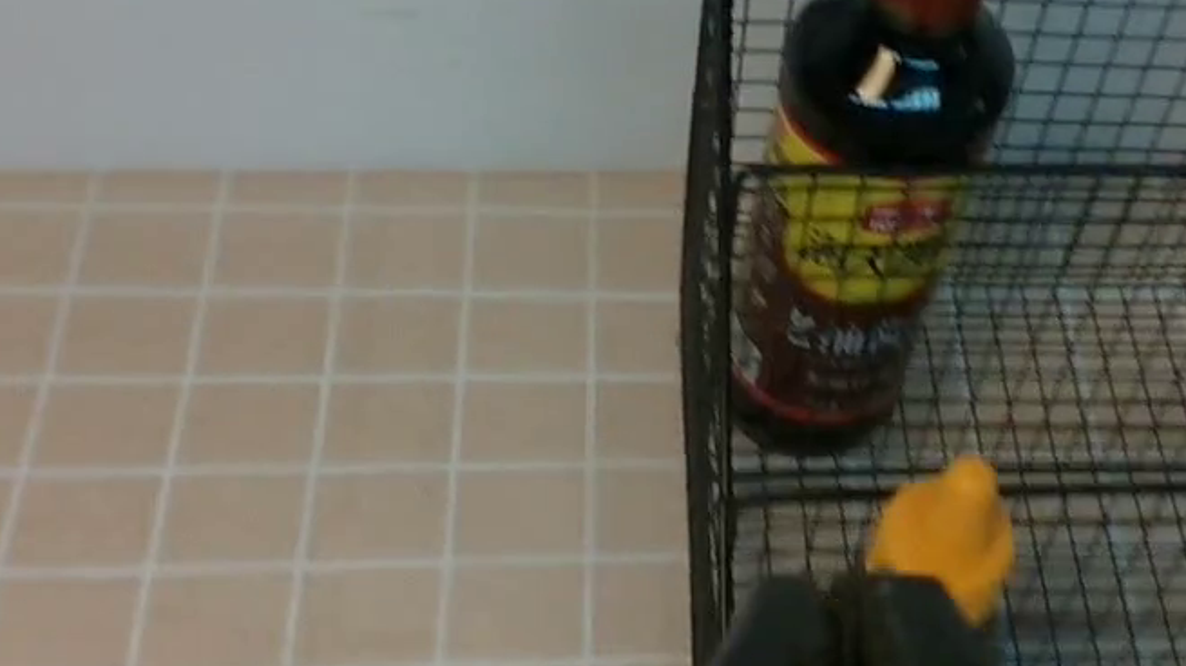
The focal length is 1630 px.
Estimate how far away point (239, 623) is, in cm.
52.8
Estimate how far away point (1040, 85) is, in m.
0.651
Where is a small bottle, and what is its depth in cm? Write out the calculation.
Pixel: (893, 69)
Endpoints: (780, 67), (986, 142)
Size in pixels = √((986 − 780)² + (142 − 67)²) = 219 px
Real size ≈ 5.9 cm
Depth = focal length × real size / size in pixels = 1630 × 5.9 / 219 = 43.9 cm
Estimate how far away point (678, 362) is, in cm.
61.4
